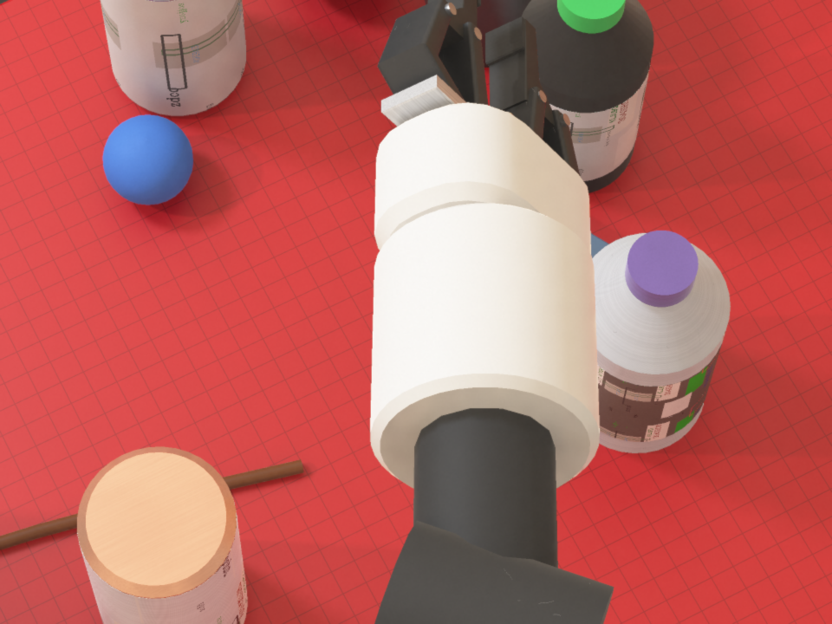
### Distance of the can at (x=162, y=541) relative to the ball at (x=147, y=159), in feet? Number only.
0.8

### Find out if the bottle at (x=655, y=338) is farther than 6 feet from the camera
no

### Find the distance between point (x=646, y=407) and the bottle at (x=655, y=338). (Unit: feet) Number only.
0.2

### how far away is point (x=357, y=490) from point (x=235, y=559)
(Unit: feet) Number only.
0.4

### Nearer to camera: point (x=305, y=168), or the can at (x=162, y=541)?
can at (x=162, y=541)

### How far off is point (x=212, y=588) from whoever took this picture, in feet? Number only.
3.9

### I'm trying to tell which is farther from the camera, point (x=235, y=559) or point (x=244, y=42).
point (x=244, y=42)

### How much distance separates the camera from the ball at (x=147, y=159), in feet? Number only.
4.3

